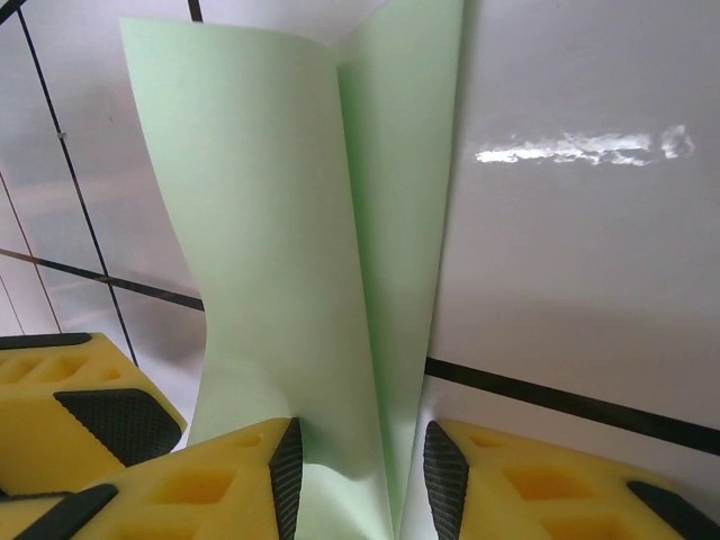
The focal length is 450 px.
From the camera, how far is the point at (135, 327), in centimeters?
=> 17.8
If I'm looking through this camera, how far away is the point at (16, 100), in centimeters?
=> 17.8
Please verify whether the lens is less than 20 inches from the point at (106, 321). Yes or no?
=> yes
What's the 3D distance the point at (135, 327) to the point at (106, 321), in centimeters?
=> 3.1
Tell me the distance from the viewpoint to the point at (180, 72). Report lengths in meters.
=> 0.102
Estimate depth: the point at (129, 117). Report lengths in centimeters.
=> 12.6
